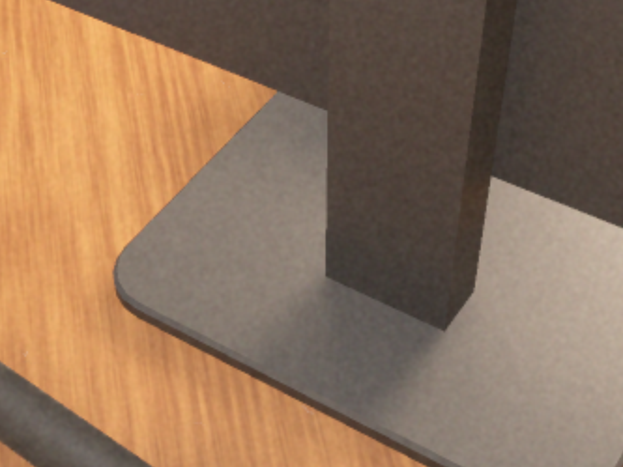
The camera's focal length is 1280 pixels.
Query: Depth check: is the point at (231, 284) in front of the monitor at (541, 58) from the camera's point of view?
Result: no
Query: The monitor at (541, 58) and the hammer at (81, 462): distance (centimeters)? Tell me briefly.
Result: Straight line: 21.1 centimeters.
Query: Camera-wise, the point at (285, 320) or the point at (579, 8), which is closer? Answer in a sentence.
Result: It's the point at (579, 8).
